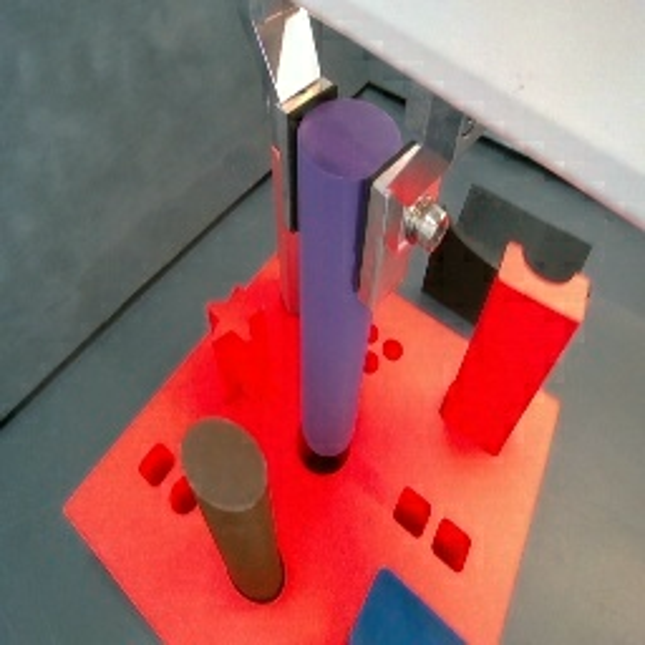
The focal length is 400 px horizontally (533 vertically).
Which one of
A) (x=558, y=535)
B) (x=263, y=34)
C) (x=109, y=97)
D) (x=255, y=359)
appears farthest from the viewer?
(x=109, y=97)

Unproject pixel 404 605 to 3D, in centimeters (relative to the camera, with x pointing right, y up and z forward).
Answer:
(2.7, -6.3, 11.8)

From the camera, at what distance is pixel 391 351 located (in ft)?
0.983

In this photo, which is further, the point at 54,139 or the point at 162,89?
the point at 162,89

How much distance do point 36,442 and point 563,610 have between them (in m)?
0.387

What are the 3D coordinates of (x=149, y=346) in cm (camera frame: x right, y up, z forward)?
(-14.7, -1.4, 35.0)

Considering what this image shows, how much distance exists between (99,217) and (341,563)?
0.304 metres

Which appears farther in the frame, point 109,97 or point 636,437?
point 109,97

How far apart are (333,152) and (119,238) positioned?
12.11 inches

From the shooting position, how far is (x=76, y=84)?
346 millimetres

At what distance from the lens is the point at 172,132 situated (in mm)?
396

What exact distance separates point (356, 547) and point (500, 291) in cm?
13.0

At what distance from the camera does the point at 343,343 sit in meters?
0.166

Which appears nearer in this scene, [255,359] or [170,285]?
[255,359]

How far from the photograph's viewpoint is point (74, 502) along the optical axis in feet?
0.763

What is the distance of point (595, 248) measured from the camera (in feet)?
1.372

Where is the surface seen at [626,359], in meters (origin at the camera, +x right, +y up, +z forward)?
(0.277, -0.023, 0.348)

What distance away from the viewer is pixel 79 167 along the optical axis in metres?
0.346

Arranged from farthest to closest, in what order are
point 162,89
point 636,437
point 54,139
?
point 162,89, point 54,139, point 636,437

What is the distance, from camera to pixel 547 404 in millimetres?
268

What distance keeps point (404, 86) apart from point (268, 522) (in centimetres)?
51.9

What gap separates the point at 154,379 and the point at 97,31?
24.6 centimetres

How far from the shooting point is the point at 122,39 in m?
0.370
